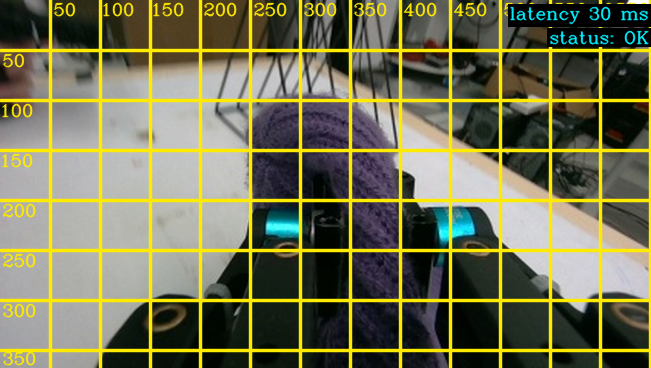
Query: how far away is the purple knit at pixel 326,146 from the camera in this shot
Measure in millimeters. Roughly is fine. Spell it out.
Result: Ninety-seven millimetres.
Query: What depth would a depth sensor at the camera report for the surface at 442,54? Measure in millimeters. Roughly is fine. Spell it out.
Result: Two thousand six hundred seventy-six millimetres.
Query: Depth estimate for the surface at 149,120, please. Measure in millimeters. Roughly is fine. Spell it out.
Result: Four hundred eight millimetres.
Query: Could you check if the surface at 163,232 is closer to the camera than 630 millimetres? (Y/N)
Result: Y.
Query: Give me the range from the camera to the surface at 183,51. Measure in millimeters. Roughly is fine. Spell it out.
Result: One thousand seven hundred eighty-two millimetres.
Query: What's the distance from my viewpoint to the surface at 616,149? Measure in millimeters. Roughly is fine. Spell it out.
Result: Two thousand two hundred twenty-seven millimetres.
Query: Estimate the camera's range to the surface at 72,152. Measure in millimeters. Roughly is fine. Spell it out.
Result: Three hundred thirty-five millimetres.
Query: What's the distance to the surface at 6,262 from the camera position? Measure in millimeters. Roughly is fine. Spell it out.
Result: Two hundred twenty-eight millimetres.
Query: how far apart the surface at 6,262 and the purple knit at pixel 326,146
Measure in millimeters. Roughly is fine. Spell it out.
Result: Two hundred sixty-four millimetres.
